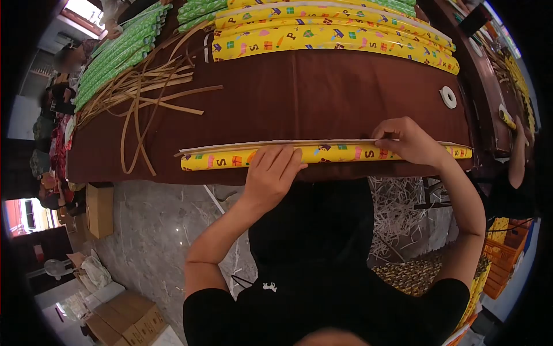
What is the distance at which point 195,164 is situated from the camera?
31.3 cm

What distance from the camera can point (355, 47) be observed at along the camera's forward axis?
284mm

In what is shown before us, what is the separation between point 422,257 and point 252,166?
0.92 meters

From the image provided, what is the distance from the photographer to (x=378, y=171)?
308mm

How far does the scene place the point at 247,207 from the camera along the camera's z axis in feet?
0.94

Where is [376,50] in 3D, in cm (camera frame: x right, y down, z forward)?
(22.3, -27.6, 27.5)

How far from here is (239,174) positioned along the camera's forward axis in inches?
12.81

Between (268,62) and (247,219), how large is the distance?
0.32m

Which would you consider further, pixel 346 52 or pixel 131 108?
pixel 131 108

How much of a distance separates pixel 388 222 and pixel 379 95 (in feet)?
3.21

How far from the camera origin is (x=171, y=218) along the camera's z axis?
1191 mm

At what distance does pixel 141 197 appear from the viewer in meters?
1.24

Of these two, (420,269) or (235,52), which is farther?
(420,269)

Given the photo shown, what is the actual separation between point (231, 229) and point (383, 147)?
303mm

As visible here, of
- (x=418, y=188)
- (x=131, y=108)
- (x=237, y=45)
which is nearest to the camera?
(x=237, y=45)

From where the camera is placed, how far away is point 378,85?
0.30 m

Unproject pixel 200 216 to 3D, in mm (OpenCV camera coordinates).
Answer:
(-548, 309, 1182)

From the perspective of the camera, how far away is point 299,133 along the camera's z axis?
0.32m

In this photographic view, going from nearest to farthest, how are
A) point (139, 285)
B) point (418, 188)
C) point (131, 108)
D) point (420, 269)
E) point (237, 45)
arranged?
point (237, 45)
point (131, 108)
point (420, 269)
point (418, 188)
point (139, 285)

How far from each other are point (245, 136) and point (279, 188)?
12.7 centimetres

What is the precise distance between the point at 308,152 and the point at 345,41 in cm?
26.3

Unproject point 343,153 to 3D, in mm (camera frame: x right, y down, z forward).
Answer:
(113, -33, 283)
